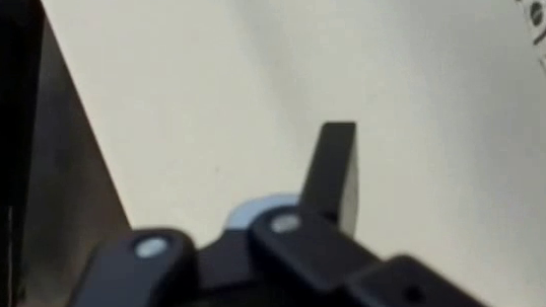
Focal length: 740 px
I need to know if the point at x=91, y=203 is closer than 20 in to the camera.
No

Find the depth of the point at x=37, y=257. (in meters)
1.143 m

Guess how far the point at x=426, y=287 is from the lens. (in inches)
3.7 in

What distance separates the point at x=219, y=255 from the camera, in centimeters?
12.2 cm

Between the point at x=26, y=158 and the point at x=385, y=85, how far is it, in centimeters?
87.5 cm

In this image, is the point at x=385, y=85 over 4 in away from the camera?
Yes

